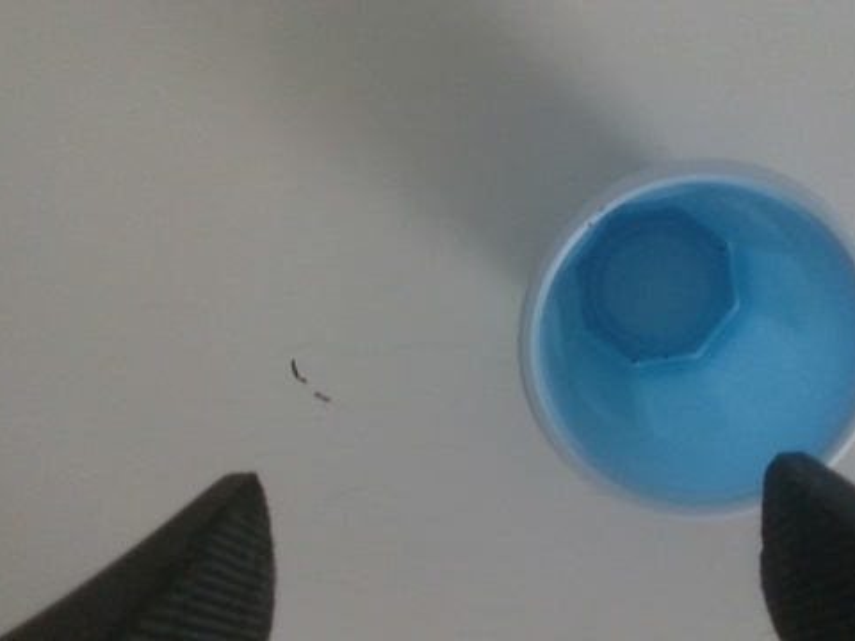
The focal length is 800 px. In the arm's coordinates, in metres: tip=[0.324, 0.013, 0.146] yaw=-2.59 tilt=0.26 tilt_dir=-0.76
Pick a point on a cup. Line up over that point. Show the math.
Cup: at (702, 339)
Where the gripper would land: (537, 437)
Gap right in the picture ≈ 0.046 m
Gap up in the picture ≈ 0.007 m
Picture right, in the arm's axes = (cos(yaw), sin(yaw)) = (cos(-2.59), sin(-2.59)) = (-0.852, -0.524)
Picture up, in the arm's axes = (-sin(yaw), cos(yaw)) = (0.524, -0.852)
Move = gap right × picture right + gap up × picture up = 0.046 × (-0.852, -0.524) + 0.007 × (0.524, -0.852) = (-0.036, -0.030) m
Target = tip + move = (0.324, 0.013) + (-0.036, -0.030) = (0.288, -0.017) m
Length of the move = √((-0.036)² + (-0.030)²) = 0.047 m
Lined up to begin with (within 0.02 m)? 0.047 ≥ 0.02, so no
